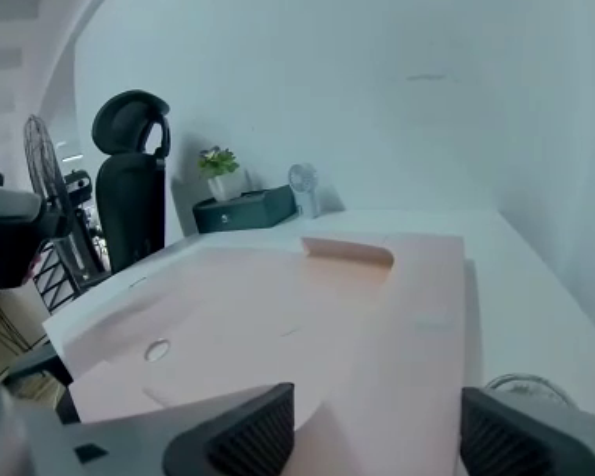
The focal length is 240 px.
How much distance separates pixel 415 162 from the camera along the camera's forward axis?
0.480 metres

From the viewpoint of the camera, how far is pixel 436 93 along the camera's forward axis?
409 millimetres

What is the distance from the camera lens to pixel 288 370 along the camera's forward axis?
5.27 inches

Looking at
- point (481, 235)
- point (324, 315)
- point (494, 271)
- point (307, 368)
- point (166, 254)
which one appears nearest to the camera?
point (307, 368)

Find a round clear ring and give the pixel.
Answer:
[526,389]

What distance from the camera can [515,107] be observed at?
0.321 m

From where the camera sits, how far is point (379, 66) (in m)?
0.454

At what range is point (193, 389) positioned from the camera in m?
0.138

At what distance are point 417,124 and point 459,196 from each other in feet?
0.624

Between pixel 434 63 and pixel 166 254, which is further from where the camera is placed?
pixel 166 254

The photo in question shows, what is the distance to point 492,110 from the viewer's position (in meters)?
0.353

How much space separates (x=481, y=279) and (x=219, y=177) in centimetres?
62.9

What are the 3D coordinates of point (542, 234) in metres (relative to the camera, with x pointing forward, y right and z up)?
(0.350, 0.546, 0.028)

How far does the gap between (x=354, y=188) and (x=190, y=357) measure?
1.693 ft

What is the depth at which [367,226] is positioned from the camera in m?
0.459

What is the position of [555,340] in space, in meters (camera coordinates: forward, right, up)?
(0.097, 0.188, -0.076)

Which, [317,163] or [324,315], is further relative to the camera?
[317,163]

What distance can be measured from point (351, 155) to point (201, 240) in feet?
1.366
